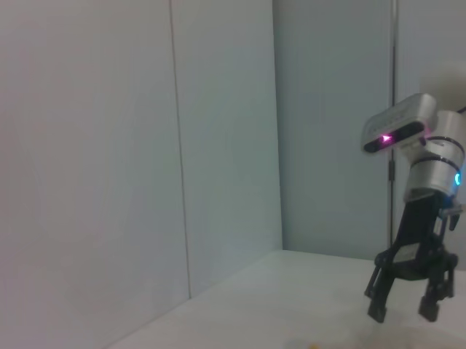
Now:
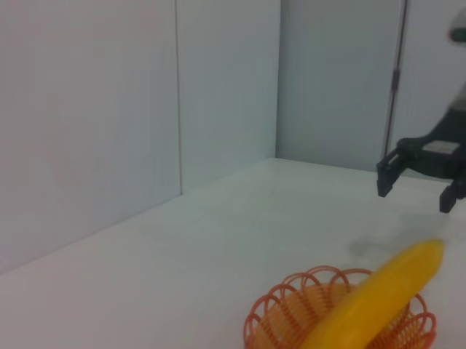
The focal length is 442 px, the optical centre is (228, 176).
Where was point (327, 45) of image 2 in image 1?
[321, 140]
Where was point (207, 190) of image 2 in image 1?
[215, 290]
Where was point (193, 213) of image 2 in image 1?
[202, 319]
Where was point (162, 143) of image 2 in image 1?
[169, 249]
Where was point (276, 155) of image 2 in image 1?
[283, 246]
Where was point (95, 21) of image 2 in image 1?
[102, 146]
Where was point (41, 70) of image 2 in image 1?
[52, 197]
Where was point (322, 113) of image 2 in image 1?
[324, 203]
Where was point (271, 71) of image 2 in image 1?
[271, 167]
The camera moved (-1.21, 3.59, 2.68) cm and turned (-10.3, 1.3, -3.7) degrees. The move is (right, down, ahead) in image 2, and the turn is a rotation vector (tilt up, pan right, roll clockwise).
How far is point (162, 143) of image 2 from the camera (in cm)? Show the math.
In image 1: (169, 249)
Lens distortion: small
With the camera's turn undone = (169, 249) rotated by (10.3, -1.3, 3.7) degrees = (158, 165)
Disparity in y = 165 − 143 = 22 px
Pixels from centre = 165 − 176 = -11 px
Depth = (focal length × move down − pixels from centre × move ahead) / disparity = (442 × 3.59 − (-11) × 2.68) / 22 = (1586.78 − (-29.48)) / 22 = 1616.26 / 22 = 73.5 cm
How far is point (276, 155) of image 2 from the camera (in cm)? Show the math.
In image 1: (283, 246)
Lens distortion: small
With the camera's turn undone = (283, 246) rotated by (10.3, -1.3, 3.7) degrees = (270, 169)
Disparity in y = 169 − 155 = 14 px
Pixels from centre = 169 − 176 = -7 px
Depth = (focal length × move down − pixels from centre × move ahead) / disparity = (442 × 3.59 − (-7) × 2.68) / 14 = (1586.78 − (-18.76)) / 14 = 1605.54 / 14 = 114.7 cm
